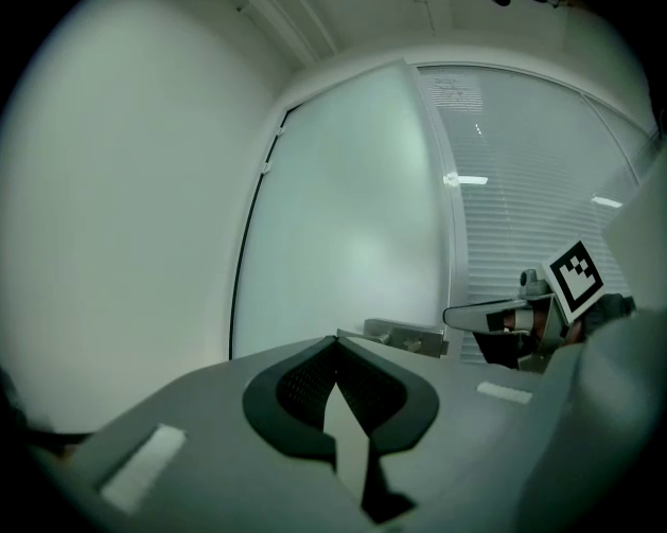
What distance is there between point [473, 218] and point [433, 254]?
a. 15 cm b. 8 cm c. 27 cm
a. 15 cm

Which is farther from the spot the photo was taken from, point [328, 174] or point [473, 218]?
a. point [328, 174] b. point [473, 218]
a. point [328, 174]

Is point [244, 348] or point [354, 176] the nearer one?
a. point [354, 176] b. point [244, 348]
a. point [354, 176]

